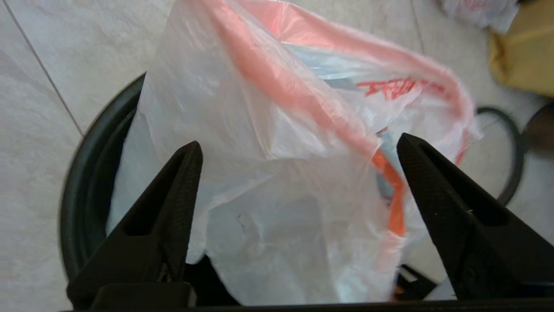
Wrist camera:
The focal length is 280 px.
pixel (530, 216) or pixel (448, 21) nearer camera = pixel (448, 21)
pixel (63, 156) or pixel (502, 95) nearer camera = pixel (63, 156)
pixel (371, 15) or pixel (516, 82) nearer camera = pixel (371, 15)
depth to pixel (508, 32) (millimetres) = 535
